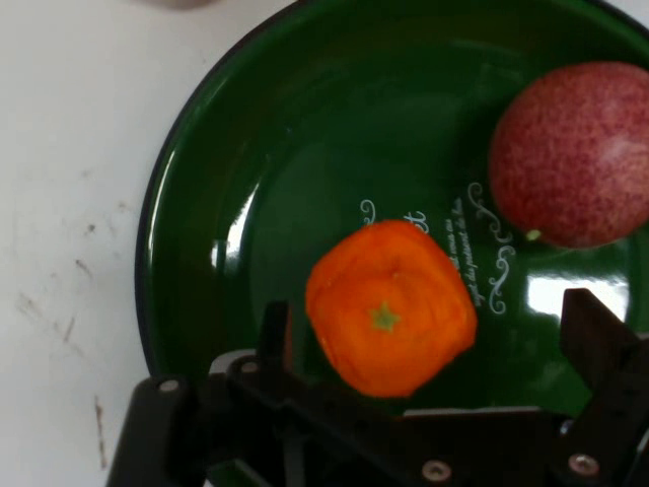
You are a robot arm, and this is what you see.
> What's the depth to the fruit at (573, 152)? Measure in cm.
Approximately 18.1 cm.
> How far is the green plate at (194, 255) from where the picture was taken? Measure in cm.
It's roughly 24.2 cm from the lens.
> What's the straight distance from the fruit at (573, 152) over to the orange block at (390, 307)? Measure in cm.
That's roughly 7.1 cm.
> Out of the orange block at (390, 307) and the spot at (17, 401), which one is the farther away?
The spot at (17, 401), by depth.
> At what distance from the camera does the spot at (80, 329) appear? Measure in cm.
25.5 cm.
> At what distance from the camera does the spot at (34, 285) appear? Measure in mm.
Somewhere near 259 mm.
